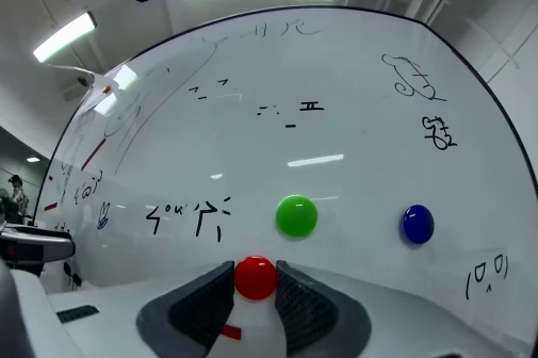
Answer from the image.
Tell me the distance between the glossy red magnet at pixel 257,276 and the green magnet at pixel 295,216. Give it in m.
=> 0.050 m.
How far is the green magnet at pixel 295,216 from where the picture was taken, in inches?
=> 4.3 in.
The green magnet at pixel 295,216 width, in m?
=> 0.029 m.
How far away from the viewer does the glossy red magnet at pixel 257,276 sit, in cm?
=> 10.4 cm.
